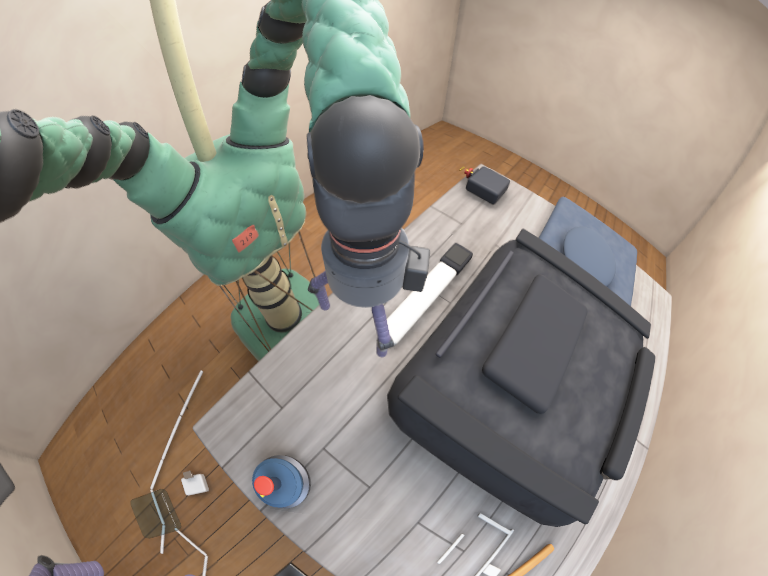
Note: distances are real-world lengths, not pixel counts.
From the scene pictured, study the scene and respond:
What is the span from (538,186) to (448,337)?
2.388m

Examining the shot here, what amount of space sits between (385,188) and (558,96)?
2746mm

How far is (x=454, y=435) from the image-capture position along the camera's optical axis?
0.392 metres

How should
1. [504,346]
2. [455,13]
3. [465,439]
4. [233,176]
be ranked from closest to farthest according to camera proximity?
[465,439] < [504,346] < [233,176] < [455,13]

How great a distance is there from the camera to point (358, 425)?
542 mm

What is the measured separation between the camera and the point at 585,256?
69.6cm

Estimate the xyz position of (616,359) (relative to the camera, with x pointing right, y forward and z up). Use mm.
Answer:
(487, 468, -150)

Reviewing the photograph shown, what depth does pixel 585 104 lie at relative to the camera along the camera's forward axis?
1.718m

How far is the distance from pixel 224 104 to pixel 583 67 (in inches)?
101.41

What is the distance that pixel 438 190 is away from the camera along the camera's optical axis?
210.3cm

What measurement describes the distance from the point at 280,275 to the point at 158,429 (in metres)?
1.126

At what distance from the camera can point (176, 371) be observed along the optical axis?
1273 millimetres

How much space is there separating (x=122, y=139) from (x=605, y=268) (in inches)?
44.69

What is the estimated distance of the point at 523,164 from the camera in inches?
95.94

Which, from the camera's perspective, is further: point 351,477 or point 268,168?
point 268,168

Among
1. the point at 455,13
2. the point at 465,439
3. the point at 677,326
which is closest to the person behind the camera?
the point at 465,439

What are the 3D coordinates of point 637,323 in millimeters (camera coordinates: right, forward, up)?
(590, 502, -83)

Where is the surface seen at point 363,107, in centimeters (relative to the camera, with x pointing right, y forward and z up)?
(-1.2, 15.2, 10.7)

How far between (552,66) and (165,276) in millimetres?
3226

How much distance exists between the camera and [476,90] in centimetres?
232.0

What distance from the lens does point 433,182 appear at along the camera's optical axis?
215.6cm

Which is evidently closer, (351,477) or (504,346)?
(504,346)

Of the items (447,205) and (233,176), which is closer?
(233,176)
